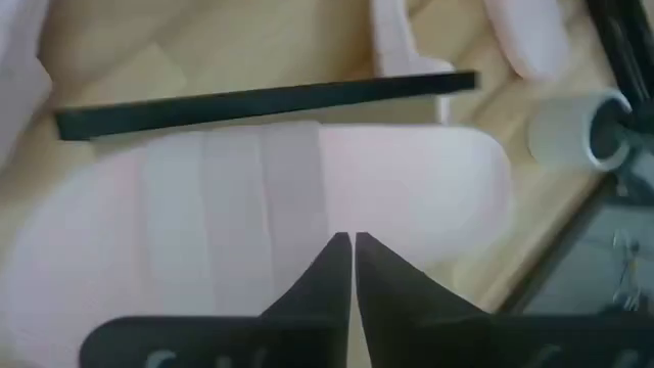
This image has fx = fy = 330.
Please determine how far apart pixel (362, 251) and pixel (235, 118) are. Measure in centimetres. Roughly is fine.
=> 8 cm
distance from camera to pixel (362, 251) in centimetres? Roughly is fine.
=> 9 cm
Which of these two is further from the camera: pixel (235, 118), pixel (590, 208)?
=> Pixel (590, 208)
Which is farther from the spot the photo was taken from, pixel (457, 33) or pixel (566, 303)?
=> Pixel (566, 303)
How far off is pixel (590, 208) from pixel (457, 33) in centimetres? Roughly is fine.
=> 36 cm
